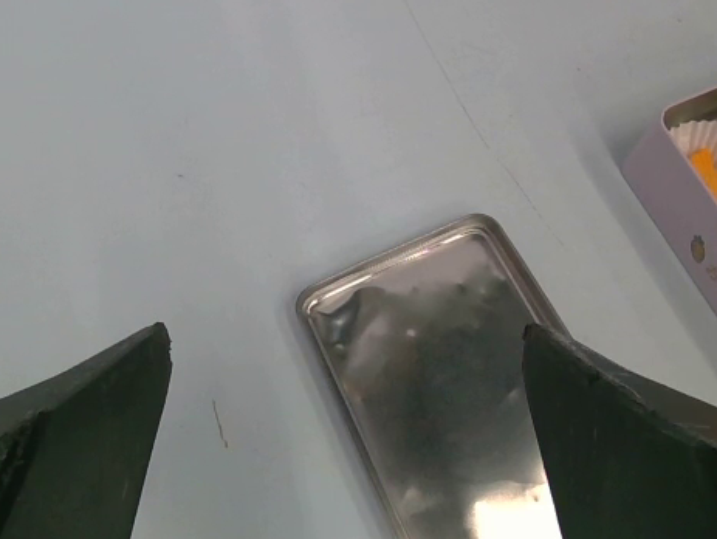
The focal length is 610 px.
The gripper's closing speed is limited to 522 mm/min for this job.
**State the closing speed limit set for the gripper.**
The gripper's closing speed limit is 522 mm/min.

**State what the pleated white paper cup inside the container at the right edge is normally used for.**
It is normally used to hold a small portion of food or a baked treat.

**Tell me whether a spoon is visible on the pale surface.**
No, there is no spoon in view.

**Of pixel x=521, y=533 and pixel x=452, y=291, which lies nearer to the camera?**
pixel x=521, y=533

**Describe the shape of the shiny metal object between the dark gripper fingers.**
It is a rectangle with rounded corners and a raised rim.

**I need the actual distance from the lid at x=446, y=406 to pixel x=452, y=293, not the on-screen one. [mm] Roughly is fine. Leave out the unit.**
59

